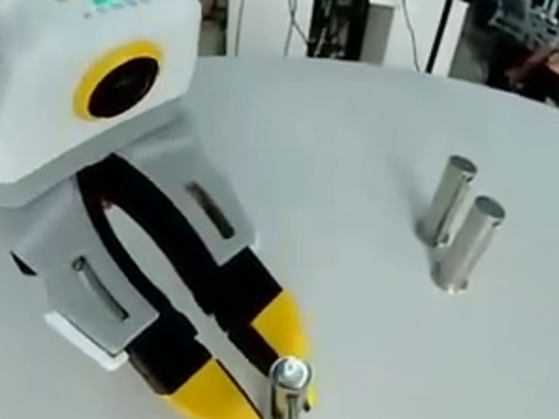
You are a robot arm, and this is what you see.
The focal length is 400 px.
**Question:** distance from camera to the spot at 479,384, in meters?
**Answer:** Looking through the camera, the spot at 479,384 is about 0.186 meters away.

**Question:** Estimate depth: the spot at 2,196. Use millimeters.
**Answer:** In this image, the depth of the spot at 2,196 is roughly 98 millimeters.

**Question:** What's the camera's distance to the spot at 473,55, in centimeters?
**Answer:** In this image, the depth of the spot at 473,55 is roughly 312.4 centimeters.

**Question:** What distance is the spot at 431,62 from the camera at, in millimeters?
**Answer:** Measured from the camera, the spot at 431,62 is 1726 millimeters away.

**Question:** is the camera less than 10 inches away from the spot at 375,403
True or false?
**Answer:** True

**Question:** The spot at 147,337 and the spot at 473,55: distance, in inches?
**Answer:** The Euclidean distance from the spot at 147,337 to the spot at 473,55 measures 149.3 inches.

